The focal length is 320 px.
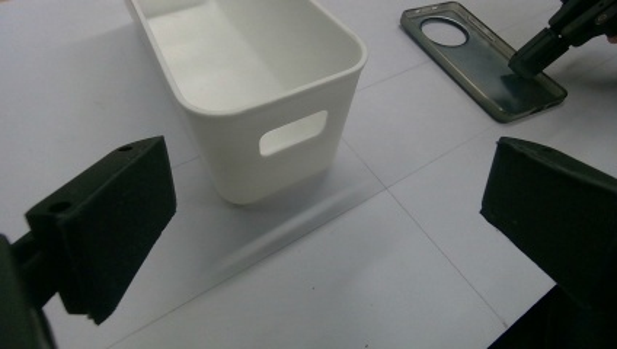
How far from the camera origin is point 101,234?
6.2 cm

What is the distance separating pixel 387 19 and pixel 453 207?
236 mm

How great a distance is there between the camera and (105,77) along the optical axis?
27.7cm

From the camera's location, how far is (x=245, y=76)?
28.5 cm

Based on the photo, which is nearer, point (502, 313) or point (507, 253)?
point (502, 313)

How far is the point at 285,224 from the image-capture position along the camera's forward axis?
0.208 meters

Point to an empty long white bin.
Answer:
[291, 137]

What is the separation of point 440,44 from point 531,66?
0.088 meters

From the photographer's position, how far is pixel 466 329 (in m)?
0.178

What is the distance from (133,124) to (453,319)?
0.862 ft

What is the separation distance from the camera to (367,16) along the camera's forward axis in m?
0.352

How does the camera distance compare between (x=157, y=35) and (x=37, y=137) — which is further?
(x=157, y=35)

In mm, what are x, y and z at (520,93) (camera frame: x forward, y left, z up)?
(291, -196, 75)

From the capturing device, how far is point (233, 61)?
11.60 inches

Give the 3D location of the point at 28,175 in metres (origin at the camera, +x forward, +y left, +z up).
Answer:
(0.218, 0.195, 0.000)

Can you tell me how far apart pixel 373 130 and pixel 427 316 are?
0.142 meters

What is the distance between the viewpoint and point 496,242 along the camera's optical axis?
20.9 cm

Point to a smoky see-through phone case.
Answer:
(466, 50)
